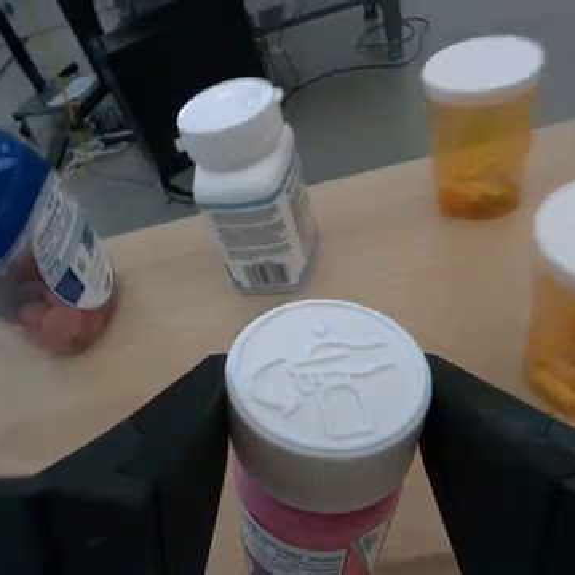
> Moving straight from the camera at a steady speed, which of the white cap @ (328,368) or the blue-capped bottle @ (23,241) would be reached sooner?
(A) the blue-capped bottle
(B) the white cap
B
> If a box is put right beside the blue-capped bottle @ (23,241) on its left-hand side in the picture, is it horizontally closer to the white cap @ (328,368) than the blue-capped bottle @ (23,241) is?
(A) yes
(B) no
B
> If someone looked at this image through the back of the sheet, on which side of the blue-capped bottle @ (23,241) would they see the white cap @ (328,368), left or right?
(A) left
(B) right
A
> If a depth cutoff kept only the closer of the blue-capped bottle @ (23,241) and the white cap @ (328,368), would the blue-capped bottle @ (23,241) be cut out?
(A) yes
(B) no
A
